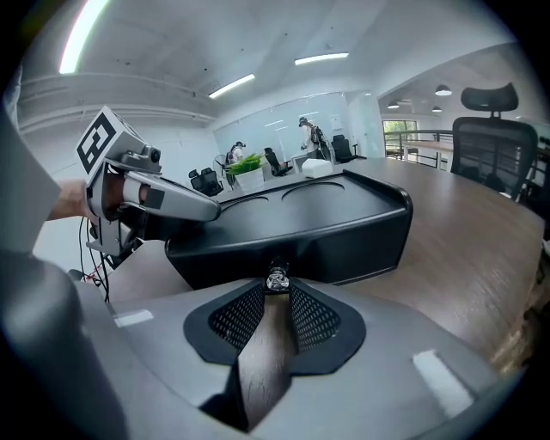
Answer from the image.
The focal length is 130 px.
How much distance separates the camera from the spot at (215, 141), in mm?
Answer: 4062 mm
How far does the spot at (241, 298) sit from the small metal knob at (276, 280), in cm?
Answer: 3.5 cm
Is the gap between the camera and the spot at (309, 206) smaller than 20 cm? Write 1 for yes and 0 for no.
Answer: 1
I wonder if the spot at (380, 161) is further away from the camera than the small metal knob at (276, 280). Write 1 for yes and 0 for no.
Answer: 1
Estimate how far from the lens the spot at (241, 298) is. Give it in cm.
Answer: 7.6 cm
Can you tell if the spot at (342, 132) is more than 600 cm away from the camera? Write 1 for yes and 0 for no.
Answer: 0
